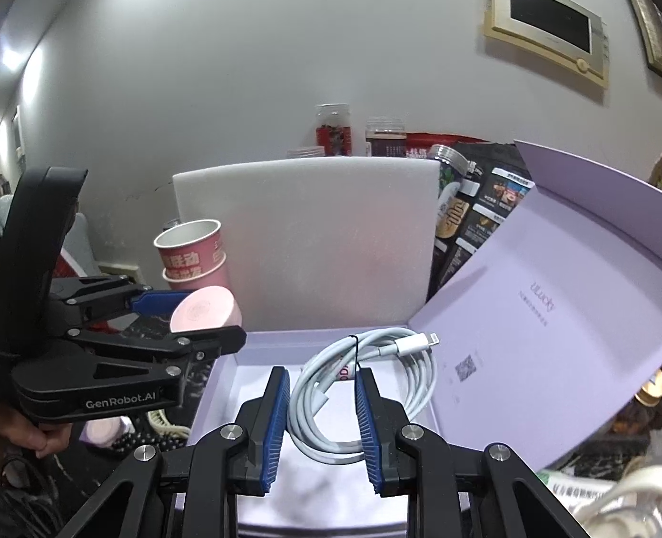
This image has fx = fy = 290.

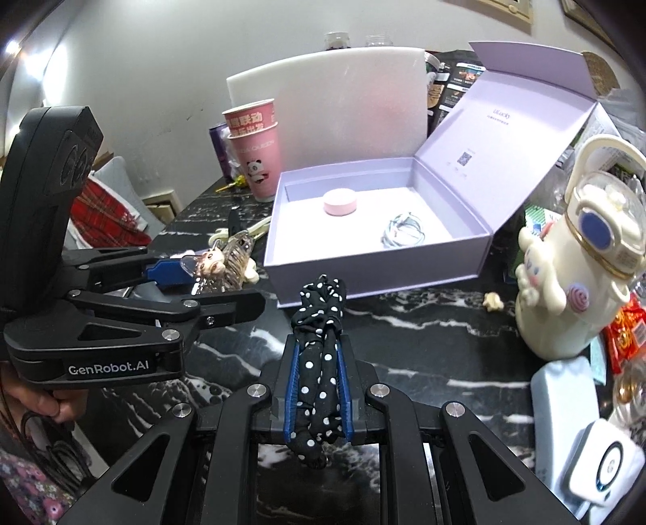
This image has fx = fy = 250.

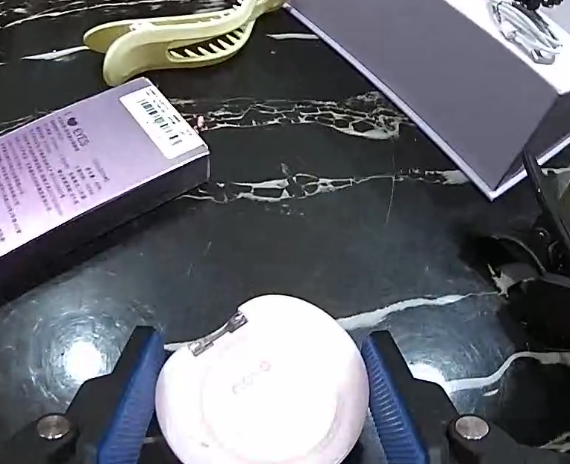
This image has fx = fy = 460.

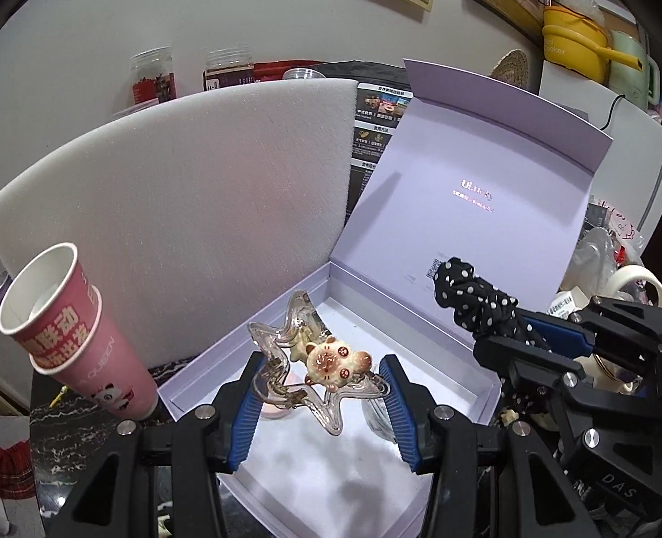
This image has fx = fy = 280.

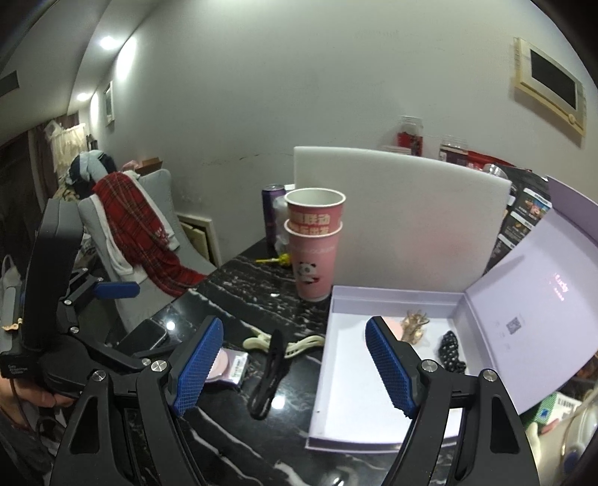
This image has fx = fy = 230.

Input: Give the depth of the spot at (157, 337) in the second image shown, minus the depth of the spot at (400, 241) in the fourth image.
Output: -19.3 centimetres
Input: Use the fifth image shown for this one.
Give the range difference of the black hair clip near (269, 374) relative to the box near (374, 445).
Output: 11.4 centimetres
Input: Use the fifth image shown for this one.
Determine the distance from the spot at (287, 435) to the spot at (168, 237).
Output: 88.9 centimetres
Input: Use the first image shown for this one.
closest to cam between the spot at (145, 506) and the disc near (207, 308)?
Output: the spot at (145, 506)
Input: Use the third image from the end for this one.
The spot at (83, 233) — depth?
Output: 13.5 centimetres
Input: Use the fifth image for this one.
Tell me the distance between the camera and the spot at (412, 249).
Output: 31.5 centimetres
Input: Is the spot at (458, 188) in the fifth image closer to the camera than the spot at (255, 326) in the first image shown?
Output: yes
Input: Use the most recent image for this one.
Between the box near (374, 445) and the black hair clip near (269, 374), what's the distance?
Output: 15.7 centimetres
